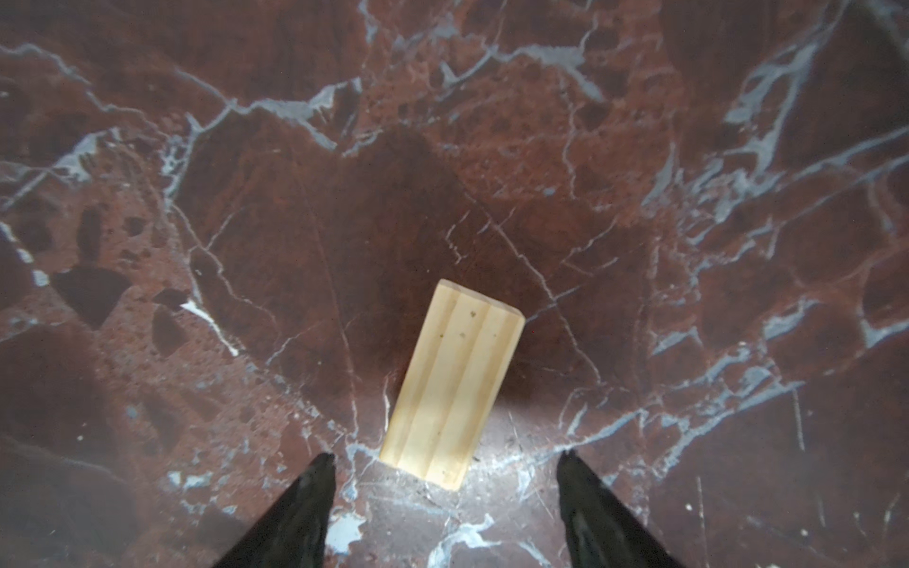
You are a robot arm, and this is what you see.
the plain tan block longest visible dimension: 0.061m.
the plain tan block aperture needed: 0.029m.
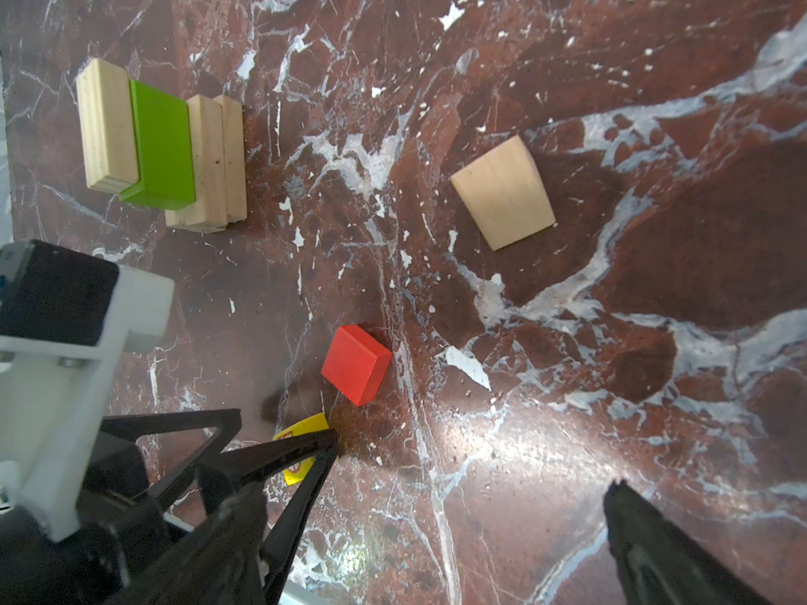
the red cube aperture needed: 0.034m.
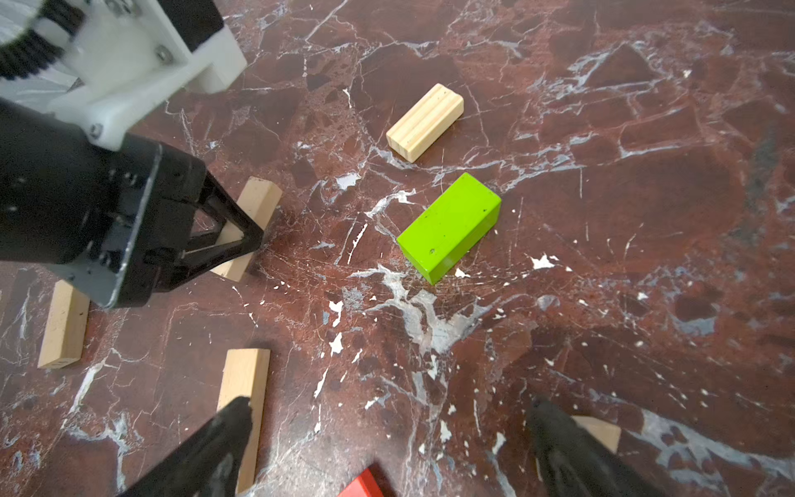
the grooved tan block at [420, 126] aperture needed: 0.032m.
